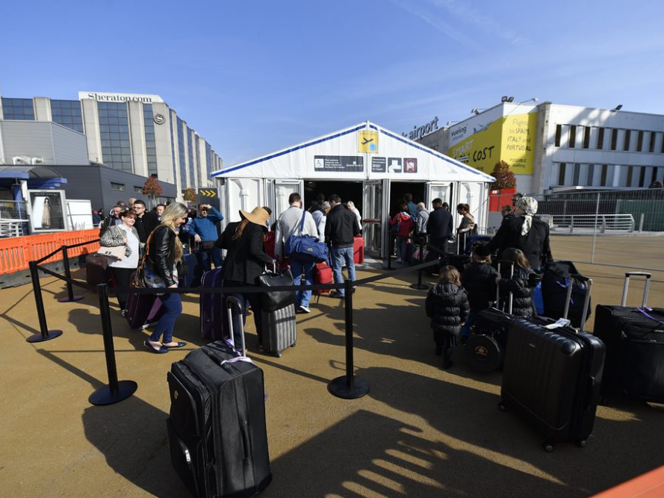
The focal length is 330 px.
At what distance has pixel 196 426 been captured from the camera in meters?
1.81

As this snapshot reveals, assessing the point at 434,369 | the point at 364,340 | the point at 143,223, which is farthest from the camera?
the point at 143,223

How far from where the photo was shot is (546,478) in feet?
6.99

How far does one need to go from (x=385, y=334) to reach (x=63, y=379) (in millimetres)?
3747

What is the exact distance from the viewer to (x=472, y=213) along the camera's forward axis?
11146 millimetres

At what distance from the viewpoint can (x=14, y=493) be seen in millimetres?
2048

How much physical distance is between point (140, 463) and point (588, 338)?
320 cm

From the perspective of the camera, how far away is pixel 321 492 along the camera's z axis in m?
2.04

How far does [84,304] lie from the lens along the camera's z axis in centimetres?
588

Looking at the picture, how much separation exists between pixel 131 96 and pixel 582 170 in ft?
279

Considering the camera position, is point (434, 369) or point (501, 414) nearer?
point (501, 414)

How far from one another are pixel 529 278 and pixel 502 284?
1.27 ft

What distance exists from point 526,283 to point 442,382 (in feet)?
4.66

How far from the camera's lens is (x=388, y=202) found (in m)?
10.0

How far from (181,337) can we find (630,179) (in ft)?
147

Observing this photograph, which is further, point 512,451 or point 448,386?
point 448,386

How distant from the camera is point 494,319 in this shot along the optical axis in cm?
343

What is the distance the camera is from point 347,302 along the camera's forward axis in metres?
2.90

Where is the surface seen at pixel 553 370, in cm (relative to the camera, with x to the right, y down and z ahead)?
(155, 85, 230)

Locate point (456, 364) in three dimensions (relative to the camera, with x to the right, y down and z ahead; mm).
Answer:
(1400, 1303, 3688)

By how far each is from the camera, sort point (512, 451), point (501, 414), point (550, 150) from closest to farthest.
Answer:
1. point (512, 451)
2. point (501, 414)
3. point (550, 150)

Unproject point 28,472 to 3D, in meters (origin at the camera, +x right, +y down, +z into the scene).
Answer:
(-2.08, 1.53, 2.22)

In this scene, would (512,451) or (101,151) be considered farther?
(101,151)
